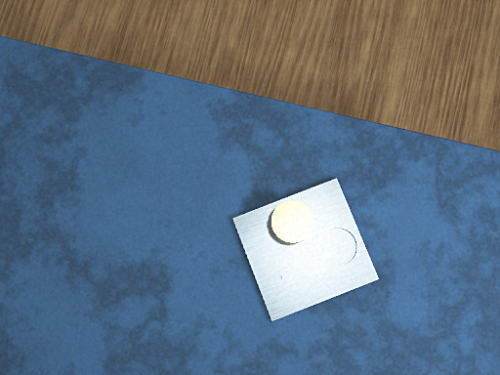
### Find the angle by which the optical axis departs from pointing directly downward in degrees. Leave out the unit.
9

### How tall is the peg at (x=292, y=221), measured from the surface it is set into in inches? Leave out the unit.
1.3

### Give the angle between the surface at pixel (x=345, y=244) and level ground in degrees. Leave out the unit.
0

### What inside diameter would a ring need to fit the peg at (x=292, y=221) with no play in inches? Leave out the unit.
1.8

